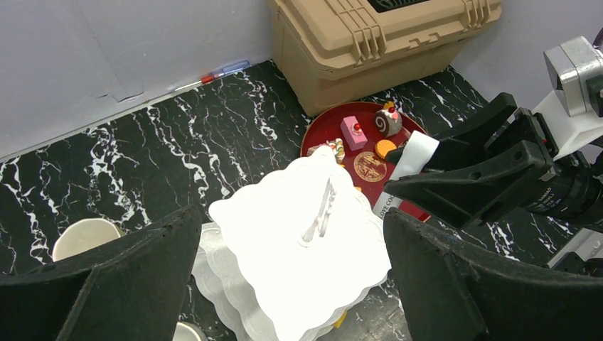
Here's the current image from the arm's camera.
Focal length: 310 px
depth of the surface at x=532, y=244 Approx. 24 inches
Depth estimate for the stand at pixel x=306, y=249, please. Approx. 12 inches
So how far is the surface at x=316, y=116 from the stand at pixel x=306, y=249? Approx. 17 inches
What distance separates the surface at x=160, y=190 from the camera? Approx. 23 inches
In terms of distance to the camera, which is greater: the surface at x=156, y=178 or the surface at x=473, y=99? The surface at x=473, y=99
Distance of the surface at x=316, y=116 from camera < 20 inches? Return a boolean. False
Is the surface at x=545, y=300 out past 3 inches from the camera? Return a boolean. False
